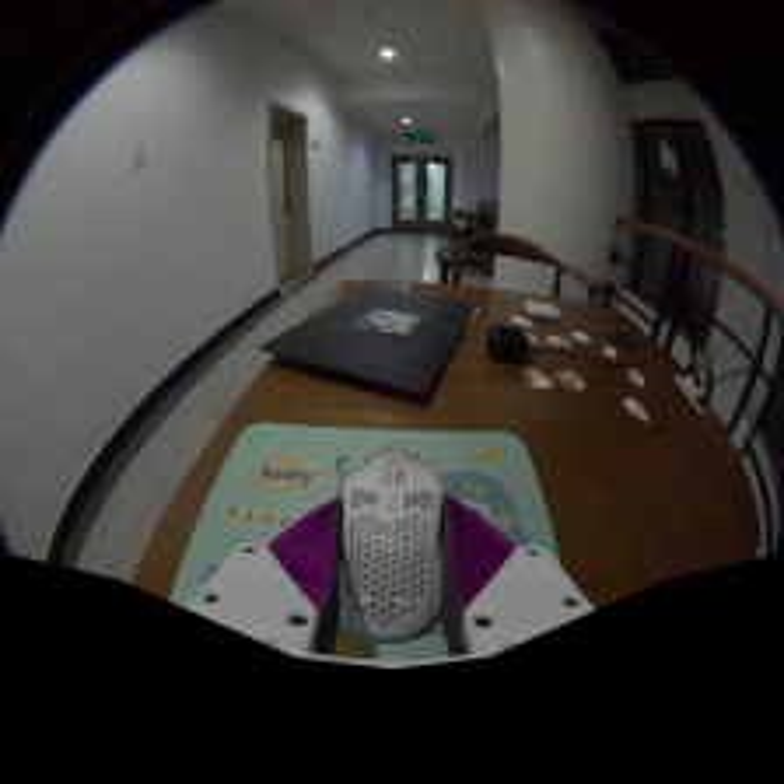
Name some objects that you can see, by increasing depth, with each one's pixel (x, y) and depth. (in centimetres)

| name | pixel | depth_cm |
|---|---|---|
| green mouse pad | [271, 477] | 22.7 |
| small sticker | [537, 379] | 34.8 |
| black cabled device | [509, 344] | 36.6 |
| black laptop | [397, 341] | 39.8 |
| wooden chair | [449, 260] | 92.2 |
| glass double door | [421, 187] | 557.7 |

